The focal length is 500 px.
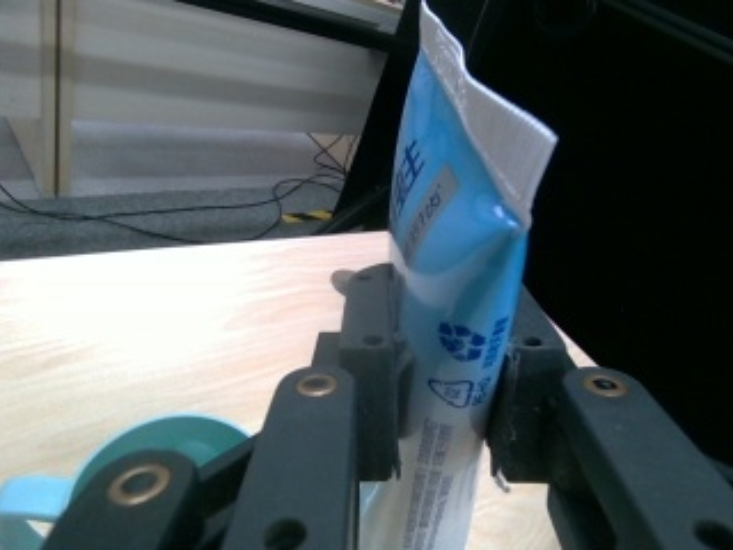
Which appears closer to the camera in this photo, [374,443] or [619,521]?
[619,521]

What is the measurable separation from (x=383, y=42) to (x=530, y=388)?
135.9 centimetres

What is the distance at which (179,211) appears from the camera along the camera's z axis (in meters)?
1.665

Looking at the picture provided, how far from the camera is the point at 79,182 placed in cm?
157.9

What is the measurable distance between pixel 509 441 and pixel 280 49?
173.0 centimetres

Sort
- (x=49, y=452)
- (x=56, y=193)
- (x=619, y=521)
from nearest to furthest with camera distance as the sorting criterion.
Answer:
(x=619, y=521) → (x=49, y=452) → (x=56, y=193)

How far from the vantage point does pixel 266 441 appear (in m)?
0.061

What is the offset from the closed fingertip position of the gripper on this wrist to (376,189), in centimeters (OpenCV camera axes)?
(2.3, -30.0, 157.8)

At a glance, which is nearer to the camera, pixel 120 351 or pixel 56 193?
pixel 120 351

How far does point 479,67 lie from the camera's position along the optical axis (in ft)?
4.848

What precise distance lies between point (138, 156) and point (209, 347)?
5.331ft

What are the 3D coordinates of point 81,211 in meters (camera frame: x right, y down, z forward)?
(-0.836, -0.185, 1.481)

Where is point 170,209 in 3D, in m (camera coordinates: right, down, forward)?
(-0.642, -0.215, 1.653)

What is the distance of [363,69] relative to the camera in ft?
6.105

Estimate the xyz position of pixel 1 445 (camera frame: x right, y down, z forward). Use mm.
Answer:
(-216, 101, 299)

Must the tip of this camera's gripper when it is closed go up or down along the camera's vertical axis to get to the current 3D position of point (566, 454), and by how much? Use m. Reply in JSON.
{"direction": "down", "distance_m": 0.019}

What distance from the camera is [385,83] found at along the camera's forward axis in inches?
56.22

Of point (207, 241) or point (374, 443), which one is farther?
point (207, 241)

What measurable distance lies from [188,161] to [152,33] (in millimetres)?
610

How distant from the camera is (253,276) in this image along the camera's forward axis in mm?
498

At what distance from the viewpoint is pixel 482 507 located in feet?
1.274

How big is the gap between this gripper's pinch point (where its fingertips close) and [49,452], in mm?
299

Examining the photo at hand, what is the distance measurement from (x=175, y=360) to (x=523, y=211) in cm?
37.3

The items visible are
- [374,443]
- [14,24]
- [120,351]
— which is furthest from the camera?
[14,24]

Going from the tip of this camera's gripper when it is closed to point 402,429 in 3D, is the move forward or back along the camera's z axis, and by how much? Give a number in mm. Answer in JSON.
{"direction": "back", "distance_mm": 26}

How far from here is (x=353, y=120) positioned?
6.586 feet

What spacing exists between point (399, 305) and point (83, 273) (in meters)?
0.415
